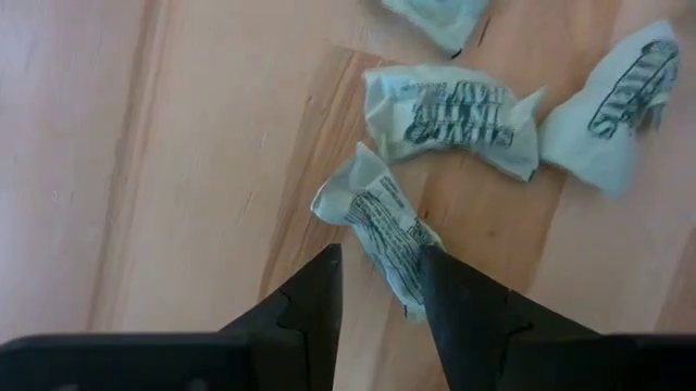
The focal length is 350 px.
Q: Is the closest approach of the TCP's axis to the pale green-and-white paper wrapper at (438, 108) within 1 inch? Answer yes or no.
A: no
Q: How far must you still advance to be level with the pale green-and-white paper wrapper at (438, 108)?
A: approx. 0.4 inches
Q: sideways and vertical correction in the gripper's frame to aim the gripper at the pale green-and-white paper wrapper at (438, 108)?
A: right: 0.6 inches, up: 1.8 inches
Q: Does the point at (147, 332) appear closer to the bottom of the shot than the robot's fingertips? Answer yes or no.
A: yes
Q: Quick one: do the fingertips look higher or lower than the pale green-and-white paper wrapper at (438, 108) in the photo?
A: lower
